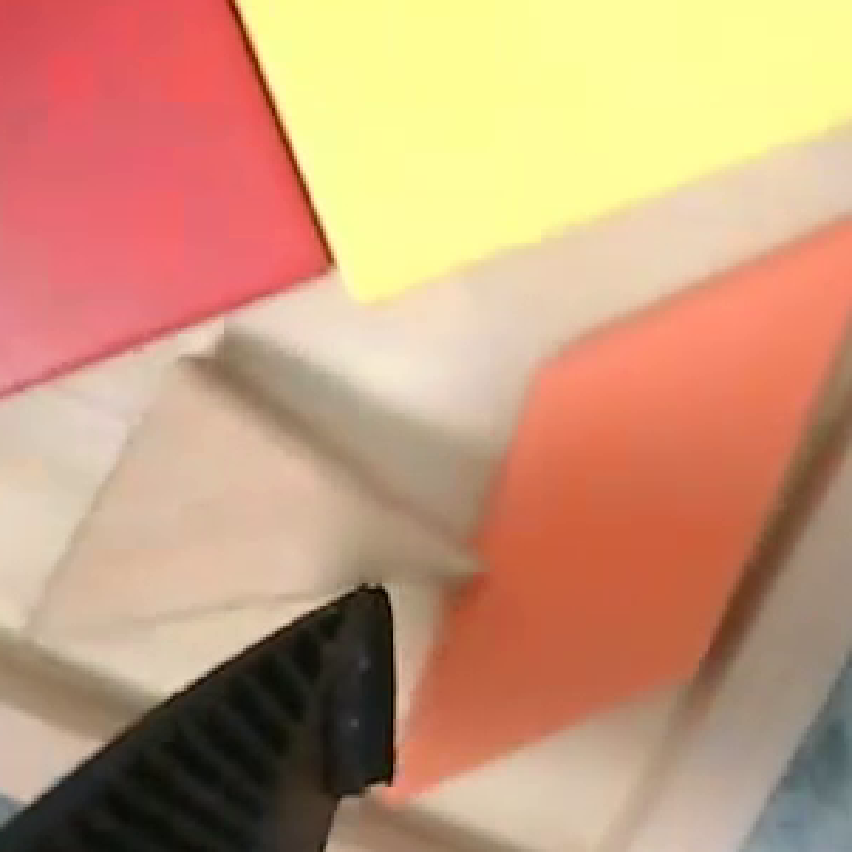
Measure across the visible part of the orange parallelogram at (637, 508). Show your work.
Physical size ≈ 2.8 cm
Endpoints: (506, 454), (751, 556)
Size in the image = √((751 - 506)² + (556 - 454)²) = 265 px
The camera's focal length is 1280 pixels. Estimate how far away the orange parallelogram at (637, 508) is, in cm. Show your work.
Depth = focal length · physical size / size in the image = 1280 · 2.8 / 265 = 13.5 cm
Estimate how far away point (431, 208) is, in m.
0.124
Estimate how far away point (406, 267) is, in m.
0.125
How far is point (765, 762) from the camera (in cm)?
14.0
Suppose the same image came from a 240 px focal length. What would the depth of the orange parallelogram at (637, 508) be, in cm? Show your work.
Depth = focal length · physical size / size in the image = 240 · 2.8 / 265 = 2.5 cm
